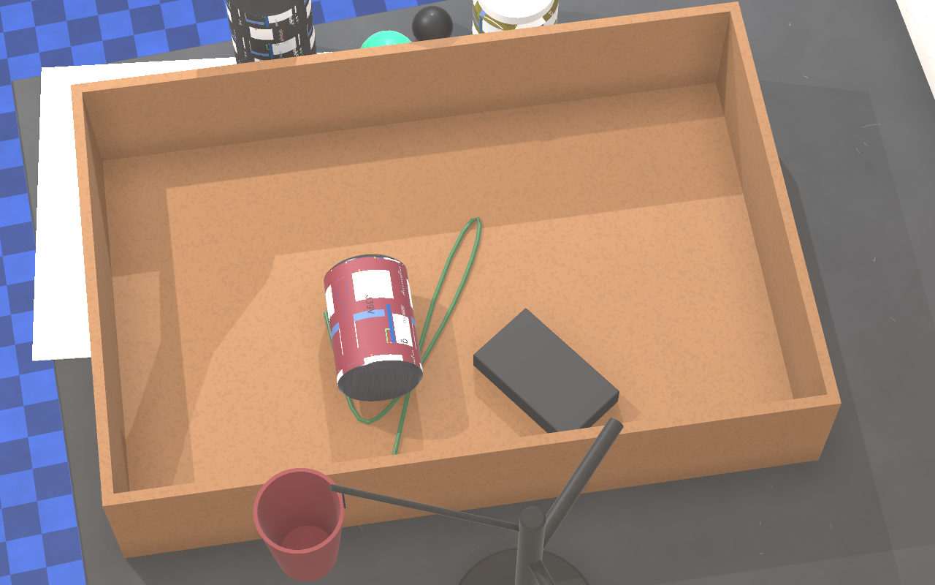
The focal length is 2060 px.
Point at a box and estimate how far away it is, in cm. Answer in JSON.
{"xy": [545, 376], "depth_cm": 179.0}
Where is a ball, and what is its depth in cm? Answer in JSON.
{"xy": [432, 23], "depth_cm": 194.6}
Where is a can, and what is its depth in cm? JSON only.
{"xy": [372, 327], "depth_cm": 175.3}
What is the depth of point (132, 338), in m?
1.831
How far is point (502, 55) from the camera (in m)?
1.859
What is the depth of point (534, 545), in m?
1.524
